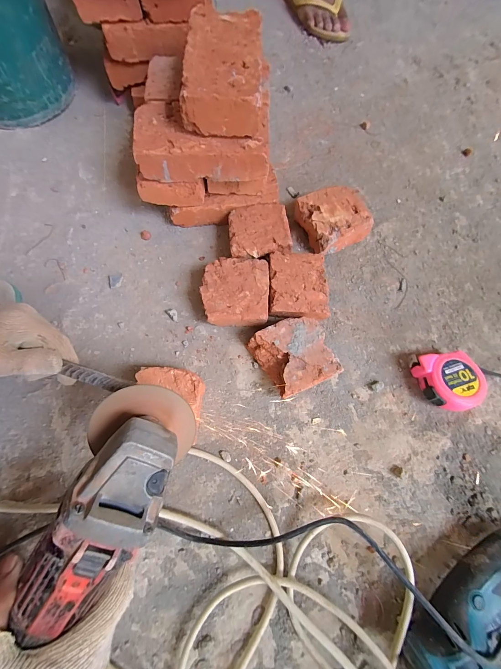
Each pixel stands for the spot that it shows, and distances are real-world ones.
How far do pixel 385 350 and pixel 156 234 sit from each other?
0.45 metres

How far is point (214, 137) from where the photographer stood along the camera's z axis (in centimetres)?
39.5

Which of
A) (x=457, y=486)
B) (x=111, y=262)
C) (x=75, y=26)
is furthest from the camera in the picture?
(x=75, y=26)

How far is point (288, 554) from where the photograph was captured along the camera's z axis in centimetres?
38.2

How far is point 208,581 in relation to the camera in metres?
0.37

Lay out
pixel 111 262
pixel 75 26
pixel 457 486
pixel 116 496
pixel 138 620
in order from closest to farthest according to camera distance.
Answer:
pixel 116 496, pixel 138 620, pixel 457 486, pixel 111 262, pixel 75 26

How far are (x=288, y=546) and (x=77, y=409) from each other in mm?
355

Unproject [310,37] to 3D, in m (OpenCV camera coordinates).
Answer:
(0.139, -0.680, 0.661)

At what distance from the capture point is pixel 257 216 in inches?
19.12

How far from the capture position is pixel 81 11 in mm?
453

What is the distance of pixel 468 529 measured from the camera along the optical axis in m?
0.39

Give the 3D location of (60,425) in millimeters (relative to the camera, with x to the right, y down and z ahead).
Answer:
(-274, 130, 416)

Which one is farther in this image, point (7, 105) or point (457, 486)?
point (7, 105)

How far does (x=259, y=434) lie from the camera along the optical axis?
43.3 cm

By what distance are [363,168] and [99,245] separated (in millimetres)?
529

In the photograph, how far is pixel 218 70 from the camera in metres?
0.36

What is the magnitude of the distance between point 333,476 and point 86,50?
0.98m

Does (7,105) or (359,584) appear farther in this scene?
(7,105)

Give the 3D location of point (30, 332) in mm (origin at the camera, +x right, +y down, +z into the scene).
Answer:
(-227, -2, 298)

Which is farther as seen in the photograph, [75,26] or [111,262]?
[75,26]

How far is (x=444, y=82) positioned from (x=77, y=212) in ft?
2.65

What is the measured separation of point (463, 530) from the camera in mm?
390

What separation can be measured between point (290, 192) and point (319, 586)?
2.045 feet
